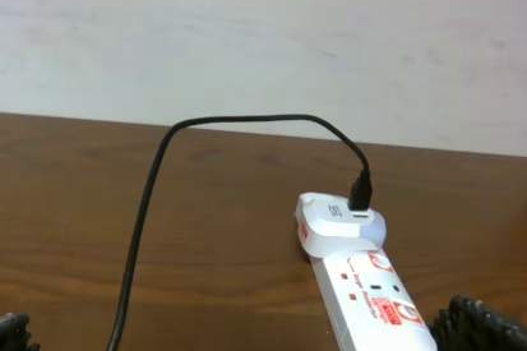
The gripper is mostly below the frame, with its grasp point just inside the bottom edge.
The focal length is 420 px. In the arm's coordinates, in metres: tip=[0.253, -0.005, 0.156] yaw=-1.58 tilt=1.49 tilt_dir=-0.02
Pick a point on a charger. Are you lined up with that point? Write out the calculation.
Charger: pixel (361, 193)
Spot straight below the gripper: below the picture
Gap right in the picture ≈ 0.126 m
Gap up in the picture ≈ 0.236 m
Picture right, in the arm's axes = (cos(yaw), sin(yaw)) = (cos(-1.58), sin(-1.58)) = (-0.009, -1.000)
Picture up, in the arm's axes = (-sin(yaw), cos(yaw)) = (1.000, -0.009)
Move = gap right × picture right + gap up × picture up = 0.126 × (-0.009, -1.000) + 0.236 × (1.000, -0.009) = (0.235, -0.128) m
Goal = tip + move = (0.253, -0.005) + (0.235, -0.128) = (0.488, -0.133) m
Length of the move = √(0.235² + (-0.128)²) = 0.268 m
Lined up (within 0.02 m)? 0.268 ≥ 0.02, so no
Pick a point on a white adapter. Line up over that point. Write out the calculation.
White adapter: pixel (340, 222)
Spot straight below the gripper: below the picture
Gap right in the picture ≈ 0.106 m
Gap up in the picture ≈ 0.216 m
Picture right, in the arm's axes = (cos(yaw), sin(yaw)) = (cos(-1.58), sin(-1.58)) = (-0.009, -1.000)
Picture up, in the arm's axes = (-sin(yaw), cos(yaw)) = (1.000, -0.009)
Move = gap right × picture right + gap up × picture up = 0.106 × (-0.009, -1.000) + 0.216 × (1.000, -0.009) = (0.215, -0.108) m
Goal = tip + move = (0.253, -0.005) + (0.215, -0.108) = (0.468, -0.113) m
Length of the move = √(0.215² + (-0.108)²) = 0.241 m
Lined up already (within 0.02 m)? 0.241 ≥ 0.02, so no
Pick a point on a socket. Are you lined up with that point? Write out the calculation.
Socket: pixel (371, 303)
Spot straight below the gripper: below the picture
Gap right in the picture ≈ 0.127 m
Gap up in the picture ≈ 0.162 m
Picture right, in the arm's axes = (cos(yaw), sin(yaw)) = (cos(-1.58), sin(-1.58)) = (-0.009, -1.000)
Picture up, in the arm's axes = (-sin(yaw), cos(yaw)) = (1.000, -0.009)
Move = gap right × picture right + gap up × picture up = 0.127 × (-0.009, -1.000) + 0.162 × (1.000, -0.009) = (0.161, -0.128) m
Goal = tip + move = (0.253, -0.005) + (0.161, -0.128) = (0.414, -0.133) m
Length of the move = √(0.161² + (-0.128)²) = 0.206 m
Lined up (within 0.02 m)? 0.206 ≥ 0.02, so no
